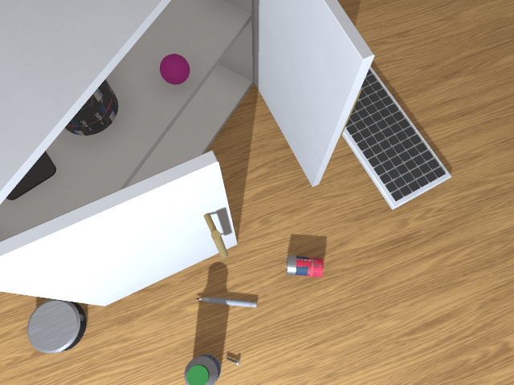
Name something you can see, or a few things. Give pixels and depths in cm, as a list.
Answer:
- can [56, 326]: 67.1 cm
- keyboard [391, 145]: 79.3 cm

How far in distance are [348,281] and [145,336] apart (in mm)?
359

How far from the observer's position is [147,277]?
2.159 ft

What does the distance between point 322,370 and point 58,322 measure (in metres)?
0.436

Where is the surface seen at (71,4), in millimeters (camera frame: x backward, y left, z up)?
(-430, 191, 194)

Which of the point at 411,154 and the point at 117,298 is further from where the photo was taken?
the point at 411,154

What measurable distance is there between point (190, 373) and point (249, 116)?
47.8 centimetres

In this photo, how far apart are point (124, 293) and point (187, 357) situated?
149mm

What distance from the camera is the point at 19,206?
560mm

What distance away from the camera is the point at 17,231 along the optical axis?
1.802 feet

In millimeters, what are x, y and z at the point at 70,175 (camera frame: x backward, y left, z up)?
(-574, 257, 24)

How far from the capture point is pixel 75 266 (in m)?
0.456

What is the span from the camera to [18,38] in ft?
1.368

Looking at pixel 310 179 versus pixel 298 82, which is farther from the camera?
pixel 310 179

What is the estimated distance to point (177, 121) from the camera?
2.659ft

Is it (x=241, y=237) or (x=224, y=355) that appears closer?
(x=224, y=355)

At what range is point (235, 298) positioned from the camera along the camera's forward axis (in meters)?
0.718

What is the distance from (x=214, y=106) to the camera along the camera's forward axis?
82.1 centimetres
